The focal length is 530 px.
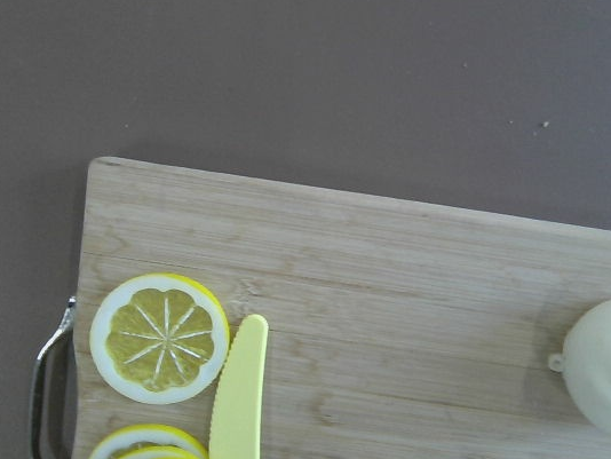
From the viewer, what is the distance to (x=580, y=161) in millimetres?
237

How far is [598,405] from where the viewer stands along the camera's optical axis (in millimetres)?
212

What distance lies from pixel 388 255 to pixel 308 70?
3.48 inches

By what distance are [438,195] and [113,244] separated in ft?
0.473

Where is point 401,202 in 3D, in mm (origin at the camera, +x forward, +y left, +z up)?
(229, -41, 12)

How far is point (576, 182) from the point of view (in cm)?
23.8

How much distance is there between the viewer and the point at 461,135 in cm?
23.6

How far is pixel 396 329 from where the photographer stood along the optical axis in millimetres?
236

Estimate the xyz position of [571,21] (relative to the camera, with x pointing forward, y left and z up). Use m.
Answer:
(0.229, -0.117, 0.092)

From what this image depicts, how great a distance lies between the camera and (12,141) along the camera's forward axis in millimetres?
237

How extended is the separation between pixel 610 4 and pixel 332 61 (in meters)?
0.125

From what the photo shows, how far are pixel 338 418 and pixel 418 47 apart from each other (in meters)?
0.170

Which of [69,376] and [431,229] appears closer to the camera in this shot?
[431,229]

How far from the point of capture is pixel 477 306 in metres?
0.234

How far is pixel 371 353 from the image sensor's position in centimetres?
23.8

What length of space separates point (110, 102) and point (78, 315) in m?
0.094

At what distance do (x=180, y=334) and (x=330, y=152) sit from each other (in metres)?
0.103

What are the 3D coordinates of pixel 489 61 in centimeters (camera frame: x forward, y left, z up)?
(23.2, -8.1, 7.4)

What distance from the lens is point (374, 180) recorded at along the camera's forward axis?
0.785 feet

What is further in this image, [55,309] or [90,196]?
[55,309]
